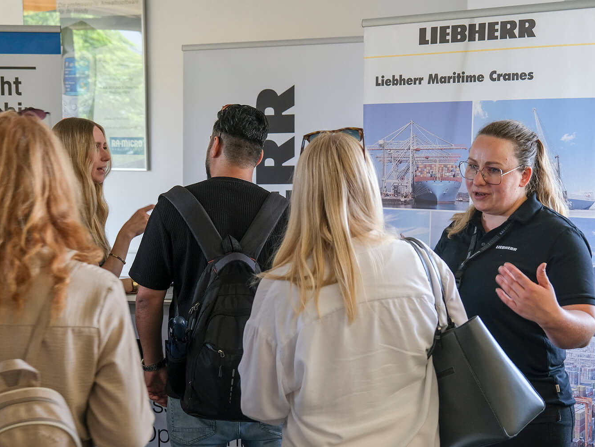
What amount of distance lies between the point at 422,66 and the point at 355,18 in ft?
5.11

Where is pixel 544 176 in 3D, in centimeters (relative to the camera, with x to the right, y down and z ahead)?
(90, -17, 195)

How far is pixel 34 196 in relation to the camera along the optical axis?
99 centimetres

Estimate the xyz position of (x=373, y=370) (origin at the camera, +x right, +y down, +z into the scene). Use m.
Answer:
(0.16, 0.32, 1.16)

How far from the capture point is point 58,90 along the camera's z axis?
119 inches

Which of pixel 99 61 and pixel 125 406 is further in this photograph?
pixel 99 61

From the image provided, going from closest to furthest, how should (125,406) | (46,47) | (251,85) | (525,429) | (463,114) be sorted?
1. (125,406)
2. (525,429)
3. (463,114)
4. (46,47)
5. (251,85)

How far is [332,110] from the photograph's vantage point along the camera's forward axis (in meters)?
3.71

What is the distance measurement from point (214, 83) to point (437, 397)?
310cm

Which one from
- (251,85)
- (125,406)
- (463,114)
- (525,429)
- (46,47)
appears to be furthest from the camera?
(251,85)

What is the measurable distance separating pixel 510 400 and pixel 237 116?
1.18 metres

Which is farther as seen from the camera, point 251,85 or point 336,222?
point 251,85

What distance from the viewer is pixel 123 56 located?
4331 mm

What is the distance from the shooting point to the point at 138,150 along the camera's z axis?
4406 millimetres

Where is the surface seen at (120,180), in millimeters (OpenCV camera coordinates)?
(-1493, -363, 4494)

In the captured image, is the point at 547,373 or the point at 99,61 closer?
the point at 547,373

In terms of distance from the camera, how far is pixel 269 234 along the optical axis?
170cm

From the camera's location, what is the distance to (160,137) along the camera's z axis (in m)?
4.39

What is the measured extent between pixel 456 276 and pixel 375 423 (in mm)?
796

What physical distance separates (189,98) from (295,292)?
3.00 metres

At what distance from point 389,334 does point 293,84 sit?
9.40 feet

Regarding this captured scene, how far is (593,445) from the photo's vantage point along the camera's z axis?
91.8 inches

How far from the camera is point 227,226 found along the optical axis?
170 centimetres
